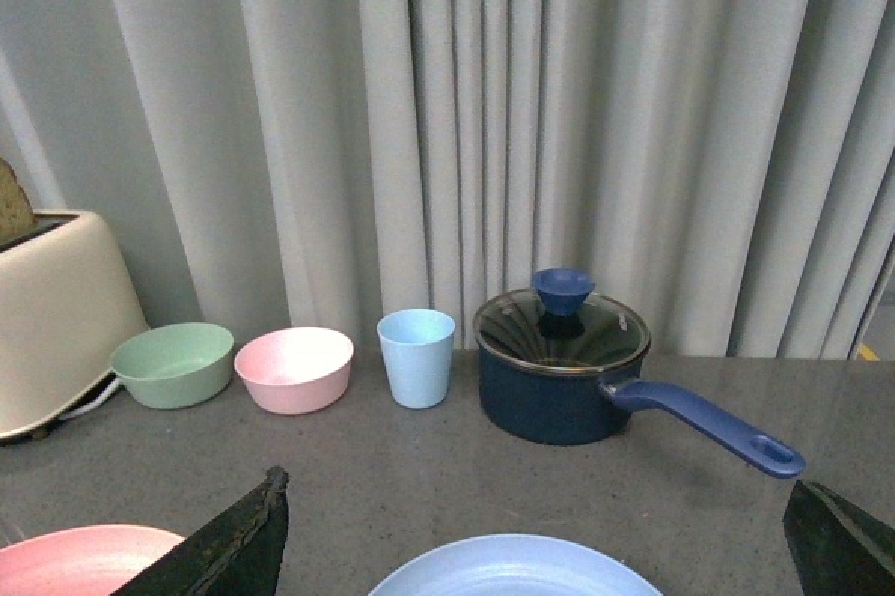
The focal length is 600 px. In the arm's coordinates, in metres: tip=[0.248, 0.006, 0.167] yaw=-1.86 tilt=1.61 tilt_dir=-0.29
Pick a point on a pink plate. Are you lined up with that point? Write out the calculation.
Pink plate: pixel (58, 574)
Where the gripper would land if lowered straight down: below the image
Offset right in the image ≈ -0.296 m
Offset up in the image ≈ 0.201 m
Image right, in the arm's axes = (cos(yaw), sin(yaw)) = (cos(-1.86), sin(-1.86)) = (-0.285, -0.958)
Image up, in the arm's axes = (-sin(yaw), cos(yaw)) = (0.958, -0.285)
Move = offset right × image right + offset up × image up = -0.296 × (-0.285, -0.958) + 0.201 × (0.958, -0.285) = (0.277, 0.226) m
Target = tip + move = (0.248, 0.006) + (0.277, 0.226) = (0.525, 0.232) m
Distance to move = √(0.277² + 0.226²) = 0.357 m
Lined up (within 0.02 m)? 0.357 ≥ 0.02, so no
